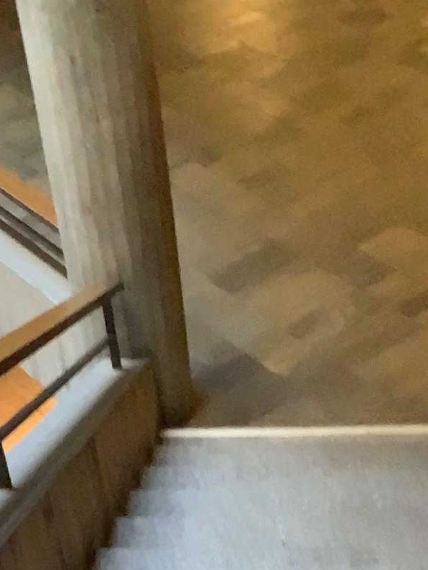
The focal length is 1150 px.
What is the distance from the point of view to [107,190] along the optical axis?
5.00 meters

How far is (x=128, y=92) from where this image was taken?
4866 millimetres

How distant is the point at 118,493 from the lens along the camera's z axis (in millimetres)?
4508

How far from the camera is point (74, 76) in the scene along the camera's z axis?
15.9ft

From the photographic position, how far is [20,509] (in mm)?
3111

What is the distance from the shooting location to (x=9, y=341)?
334cm

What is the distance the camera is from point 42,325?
3.54 metres

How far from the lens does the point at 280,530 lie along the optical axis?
13.5 feet
